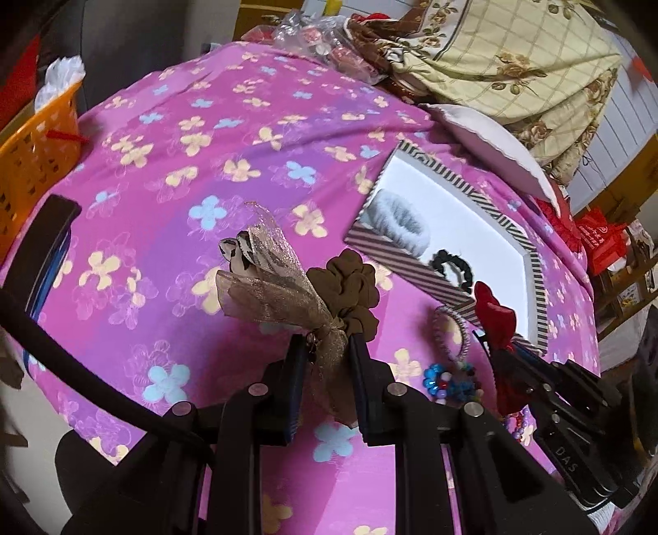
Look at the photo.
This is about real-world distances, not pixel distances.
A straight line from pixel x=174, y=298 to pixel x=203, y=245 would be 6 cm long.
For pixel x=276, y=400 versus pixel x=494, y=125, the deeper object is pixel x=494, y=125.
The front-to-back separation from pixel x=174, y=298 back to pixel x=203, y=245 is 3 cm.
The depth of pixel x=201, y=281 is 19 cm.
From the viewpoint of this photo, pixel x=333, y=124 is 34 cm away.
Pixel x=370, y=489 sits 16 cm from the camera.
